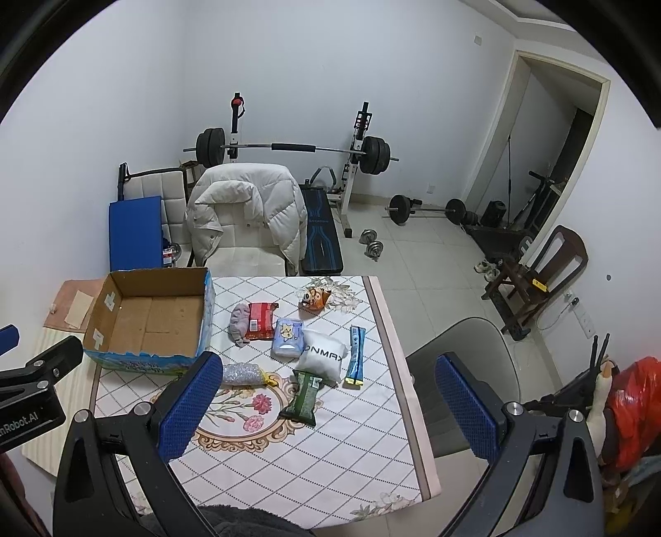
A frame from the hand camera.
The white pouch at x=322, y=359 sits 0.584 m from the camera.
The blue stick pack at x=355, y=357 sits 0.632 m from the camera.
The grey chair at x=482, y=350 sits 0.648 m from the camera.
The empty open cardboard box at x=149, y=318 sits 0.596 m from the camera.
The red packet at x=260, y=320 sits 0.648 m from the camera.
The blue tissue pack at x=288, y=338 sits 0.629 m from the camera.
